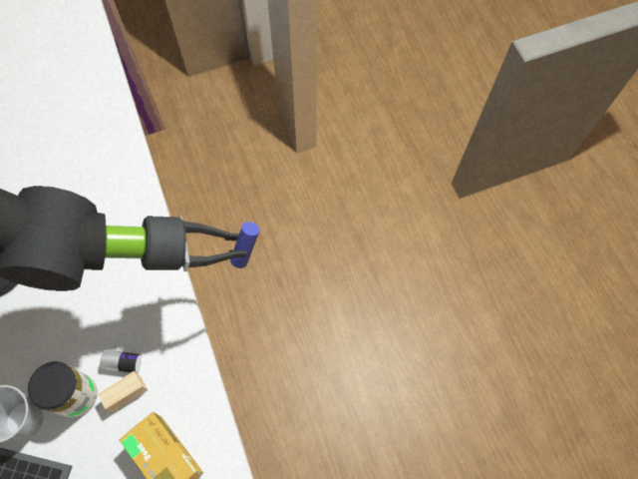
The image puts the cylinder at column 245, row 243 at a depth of 37.3 in.
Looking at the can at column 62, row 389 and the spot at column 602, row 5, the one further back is the spot at column 602, row 5.
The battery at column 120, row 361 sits 41.7 in from the camera.
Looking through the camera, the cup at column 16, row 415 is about 41.4 in away.
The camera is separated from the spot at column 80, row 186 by 48.0 in.
